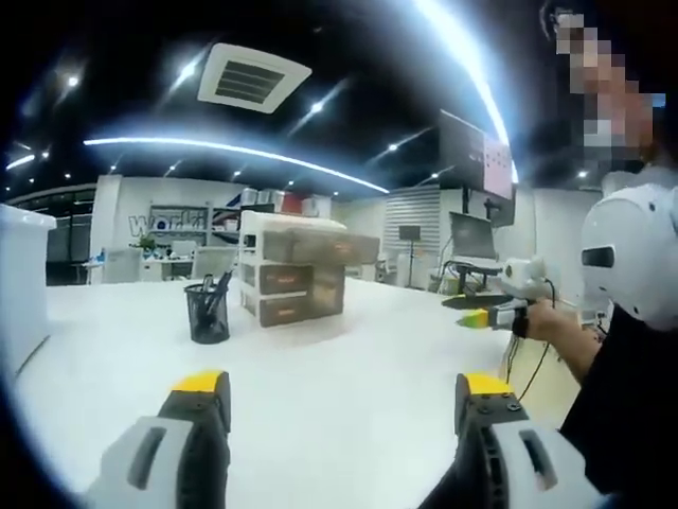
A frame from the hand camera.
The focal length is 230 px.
Prompt: Which is farther from the spot the photo was taken from, the spot at (493, 164) or the white desk seen at (351, 372)?
Response: the spot at (493, 164)

Prompt: Am I right that the spot at (379, 409) is closer to the camera than the spot at (439, 328), or not? Answer yes or no.
Response: yes

Prompt: Quick one: the spot at (494, 373) nearer the lens than the spot at (371, 238)? Answer yes or no.
Response: yes

Prompt: How far is the spot at (269, 416) from where the picture was taken?
Response: 7.6 in

